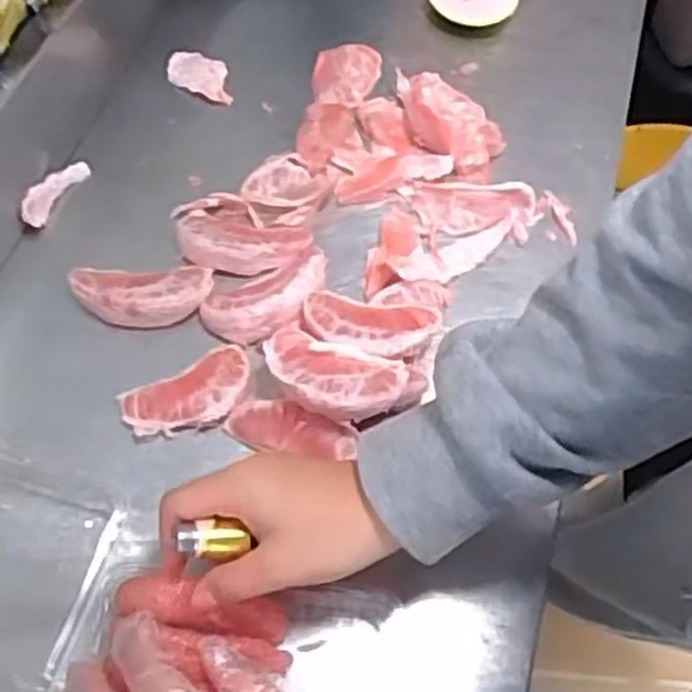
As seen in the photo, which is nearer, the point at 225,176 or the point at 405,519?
the point at 405,519

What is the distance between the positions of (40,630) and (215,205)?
0.317 metres

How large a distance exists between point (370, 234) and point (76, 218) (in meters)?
0.226

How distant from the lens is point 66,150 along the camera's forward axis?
0.636 m

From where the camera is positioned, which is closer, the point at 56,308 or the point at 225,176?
the point at 56,308

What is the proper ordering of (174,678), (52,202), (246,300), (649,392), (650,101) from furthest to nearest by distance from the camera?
(650,101) → (52,202) → (246,300) → (174,678) → (649,392)

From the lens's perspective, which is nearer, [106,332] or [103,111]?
[106,332]

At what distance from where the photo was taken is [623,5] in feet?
2.525

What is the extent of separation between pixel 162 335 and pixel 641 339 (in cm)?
35.4

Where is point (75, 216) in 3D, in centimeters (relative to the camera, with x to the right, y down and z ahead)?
(-20.8, -9.9, 63.1)

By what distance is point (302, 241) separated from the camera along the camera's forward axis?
60.1cm

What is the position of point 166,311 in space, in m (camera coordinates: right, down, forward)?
(-0.123, -0.024, 0.563)

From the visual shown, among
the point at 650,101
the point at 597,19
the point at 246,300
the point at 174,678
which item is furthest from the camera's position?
the point at 650,101

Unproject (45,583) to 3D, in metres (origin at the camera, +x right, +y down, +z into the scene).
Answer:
(-0.178, 0.141, 0.489)

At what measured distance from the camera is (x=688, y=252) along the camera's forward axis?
1.057 ft

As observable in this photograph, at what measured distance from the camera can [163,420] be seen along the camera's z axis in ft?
1.737

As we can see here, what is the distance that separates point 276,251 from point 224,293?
50 mm

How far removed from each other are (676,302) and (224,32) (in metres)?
0.525

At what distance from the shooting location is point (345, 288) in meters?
0.599

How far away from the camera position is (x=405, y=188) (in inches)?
25.14

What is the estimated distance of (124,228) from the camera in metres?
0.637

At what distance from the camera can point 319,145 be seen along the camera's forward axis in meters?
0.639

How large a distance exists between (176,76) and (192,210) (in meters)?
0.147
